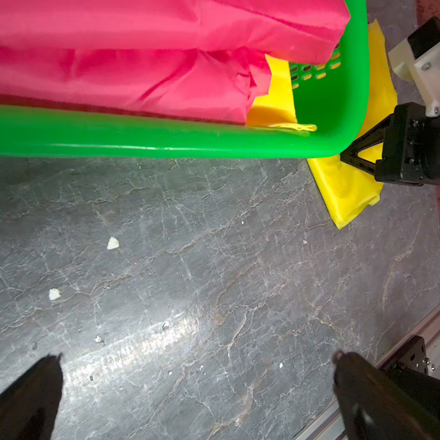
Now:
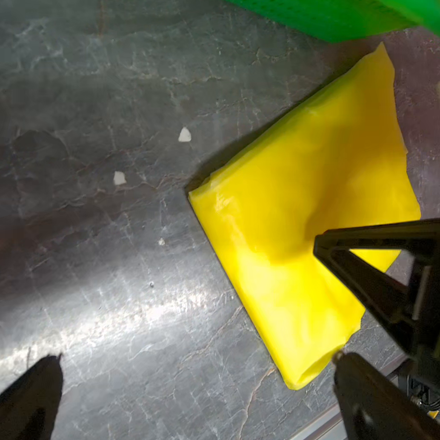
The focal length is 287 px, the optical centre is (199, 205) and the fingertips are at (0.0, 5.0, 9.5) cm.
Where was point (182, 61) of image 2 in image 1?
[105, 183]
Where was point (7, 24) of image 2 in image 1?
out of view
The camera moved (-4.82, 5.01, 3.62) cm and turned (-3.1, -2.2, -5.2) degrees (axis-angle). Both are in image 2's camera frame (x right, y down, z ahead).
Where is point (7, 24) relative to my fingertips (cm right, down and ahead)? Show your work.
Match in image 1: out of view, so can't triangulate
Estimated depth ≈ 13.1 cm
Right of the camera ≈ -8.8 cm
Down from the camera ≈ -7.8 cm
Offset = (right, down, depth) - fingertips = (-8.8, -7.8, 13.1) - (0.0, 5.0, 9.5) = (-8.8, -12.8, 3.6) cm
If I closed now, would that point be between the fingertips? no
